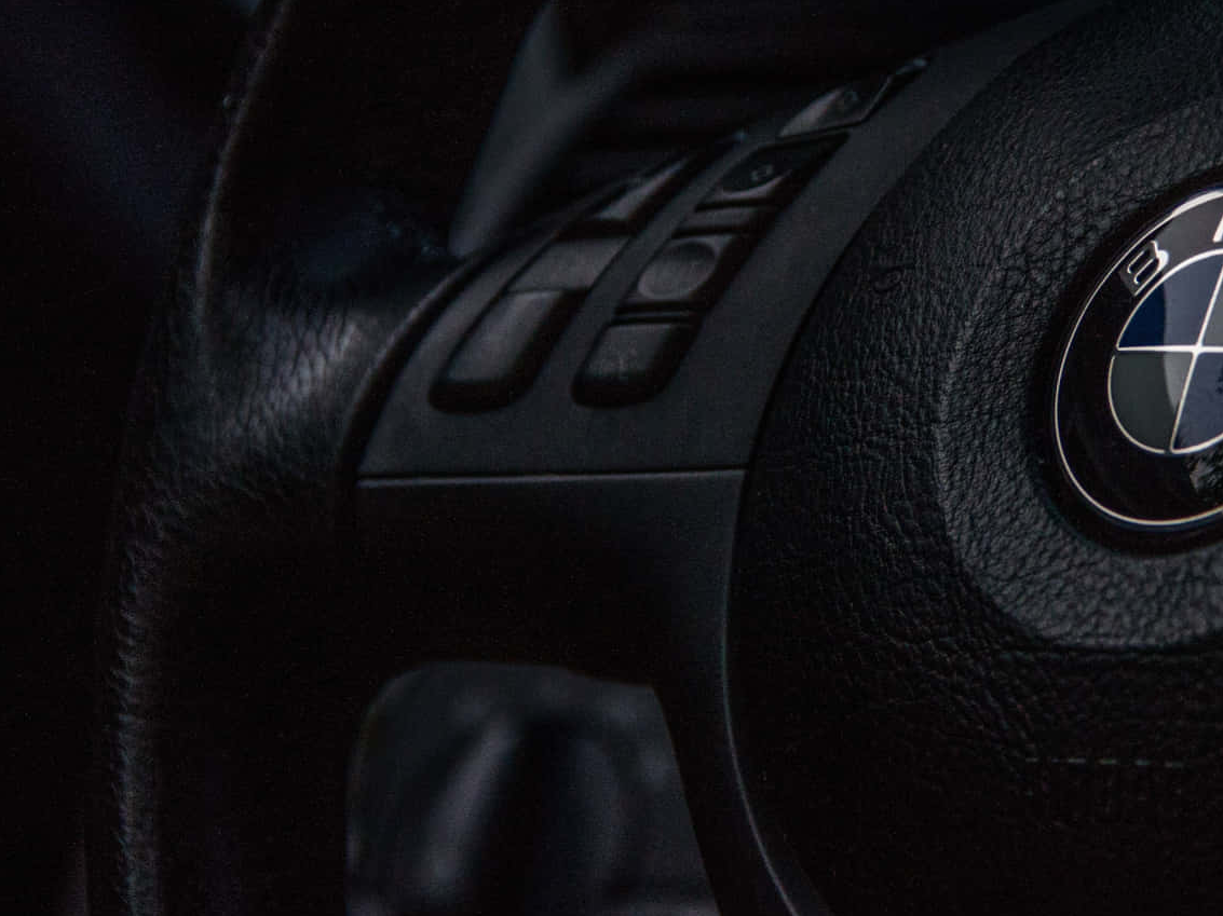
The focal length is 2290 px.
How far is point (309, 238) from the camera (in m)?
0.313
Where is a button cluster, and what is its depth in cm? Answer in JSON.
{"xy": [662, 275], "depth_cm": 29.9}
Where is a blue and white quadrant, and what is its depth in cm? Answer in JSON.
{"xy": [1200, 350], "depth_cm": 23.9}
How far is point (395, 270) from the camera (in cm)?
32.2
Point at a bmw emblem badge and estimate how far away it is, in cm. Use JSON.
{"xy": [1211, 356], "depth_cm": 23.8}
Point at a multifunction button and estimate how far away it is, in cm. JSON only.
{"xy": [504, 350], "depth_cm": 30.1}
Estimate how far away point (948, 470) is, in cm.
25.3
